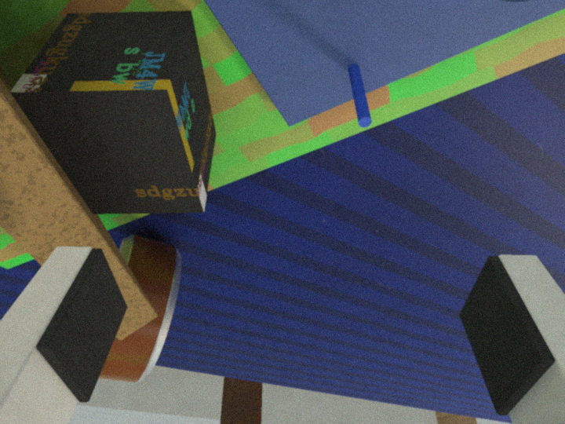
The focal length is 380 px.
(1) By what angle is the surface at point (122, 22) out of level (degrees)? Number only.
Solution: 90
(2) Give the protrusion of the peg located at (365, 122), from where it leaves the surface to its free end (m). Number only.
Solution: 0.031
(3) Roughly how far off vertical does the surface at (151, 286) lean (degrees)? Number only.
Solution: 6
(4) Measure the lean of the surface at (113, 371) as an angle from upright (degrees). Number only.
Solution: 79
